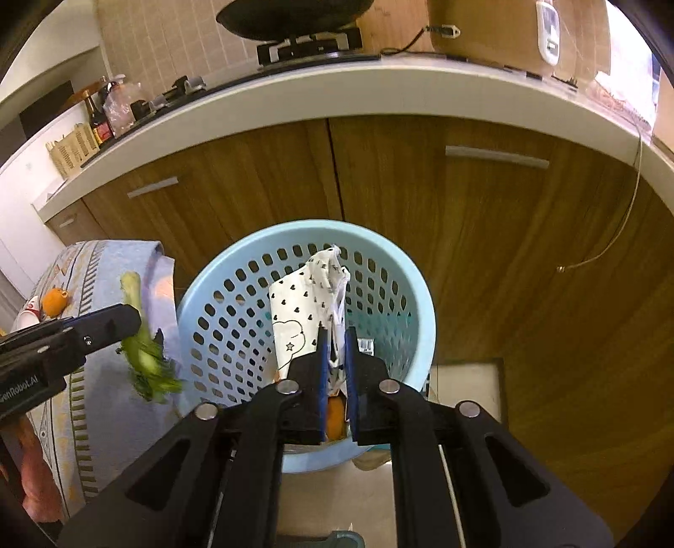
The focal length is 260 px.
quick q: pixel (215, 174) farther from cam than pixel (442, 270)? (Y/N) N
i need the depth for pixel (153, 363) 131 millimetres
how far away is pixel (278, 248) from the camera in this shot 332 millimetres
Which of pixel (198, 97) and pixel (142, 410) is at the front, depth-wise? pixel (142, 410)
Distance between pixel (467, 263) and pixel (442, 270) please 45 millimetres
